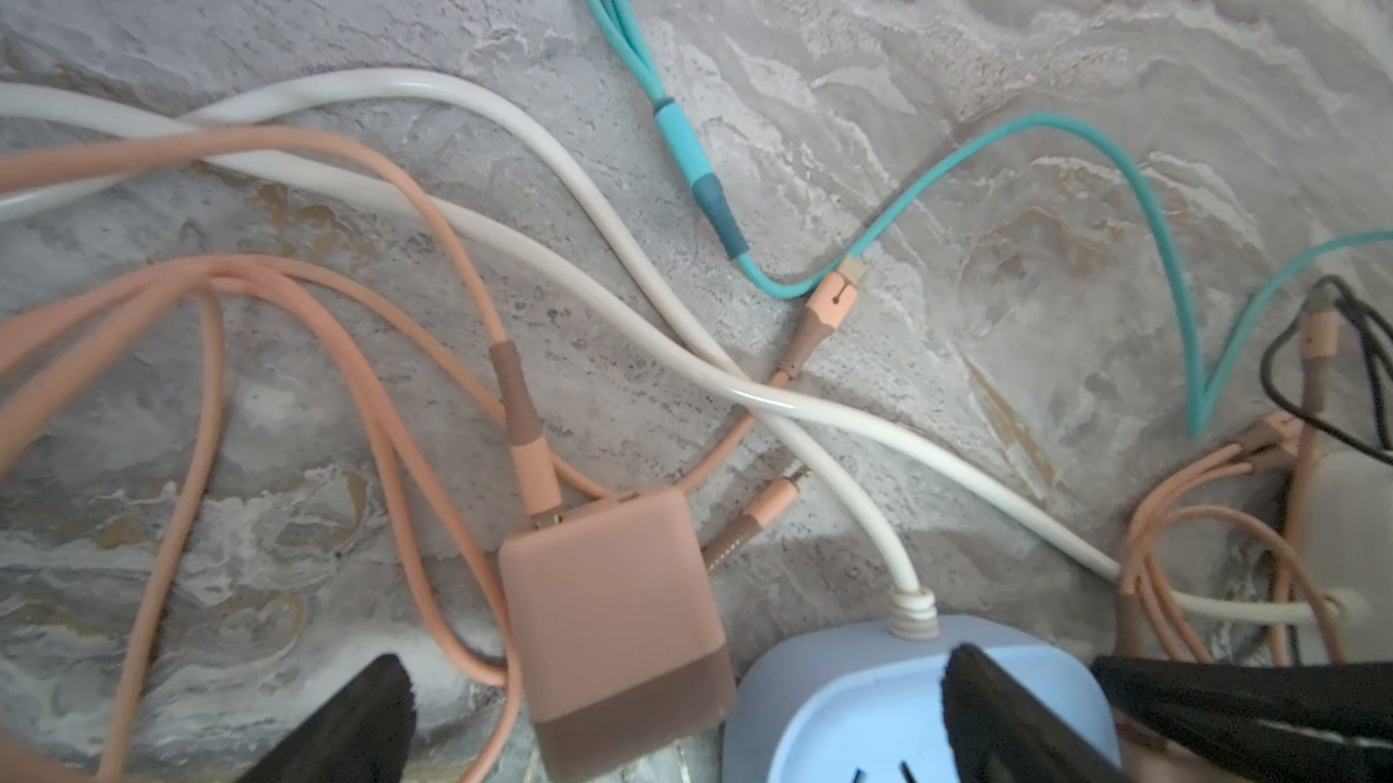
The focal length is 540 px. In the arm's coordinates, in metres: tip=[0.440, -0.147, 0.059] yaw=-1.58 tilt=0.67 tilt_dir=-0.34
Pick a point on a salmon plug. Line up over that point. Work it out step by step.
Salmon plug: pixel (612, 626)
Going straight down, the gripper lands at: (650, 646)
Error right in the image ≈ -0.008 m
Error up in the image ≈ 0.004 m
Image right, in the arm's axes = (cos(yaw), sin(yaw)) = (cos(-1.58), sin(-1.58)) = (-0.009, -1.000)
Image up, in the arm's axes = (-sin(yaw), cos(yaw)) = (1.000, -0.009)
Move = error right · image right + error up · image up = -0.008 · (-0.009, -1.000) + 0.004 · (1.000, -0.009) = (0.004, 0.008) m
Goal = tip + move = (0.440, -0.147) + (0.004, 0.008) = (0.444, -0.139) m
Length of the move = √(0.004² + 0.008²) = 0.009 m
Lined up before the move (within 0.02 m)? 0.009 < 0.02, so yes
